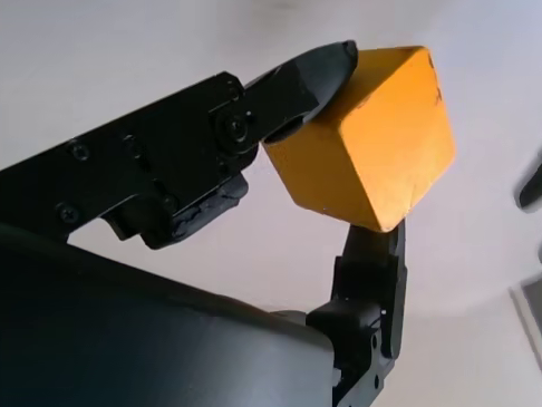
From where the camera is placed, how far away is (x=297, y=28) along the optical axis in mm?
290

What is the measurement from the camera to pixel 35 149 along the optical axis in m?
0.367

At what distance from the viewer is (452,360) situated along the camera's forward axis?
102.0cm

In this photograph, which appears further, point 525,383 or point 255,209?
point 525,383

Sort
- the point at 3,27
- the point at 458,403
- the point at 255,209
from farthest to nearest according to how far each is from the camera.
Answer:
the point at 458,403 → the point at 255,209 → the point at 3,27

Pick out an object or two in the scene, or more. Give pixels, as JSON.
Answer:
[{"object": "yellow block", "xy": [371, 137]}]

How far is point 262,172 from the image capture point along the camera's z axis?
41.9cm

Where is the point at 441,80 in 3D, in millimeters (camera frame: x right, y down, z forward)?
(130, -94, 333)

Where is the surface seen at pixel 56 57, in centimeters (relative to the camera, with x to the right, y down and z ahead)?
(-13.9, -9.4, 29.7)

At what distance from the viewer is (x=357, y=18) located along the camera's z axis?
11.23 inches

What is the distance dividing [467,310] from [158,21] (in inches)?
31.69

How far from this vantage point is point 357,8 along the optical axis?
280mm

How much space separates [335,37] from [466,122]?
153 millimetres

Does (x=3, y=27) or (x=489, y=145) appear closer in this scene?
(x=3, y=27)

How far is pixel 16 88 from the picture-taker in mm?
314

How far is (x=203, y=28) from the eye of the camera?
0.286 meters

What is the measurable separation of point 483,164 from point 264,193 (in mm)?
220

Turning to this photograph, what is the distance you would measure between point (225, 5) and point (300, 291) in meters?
0.497
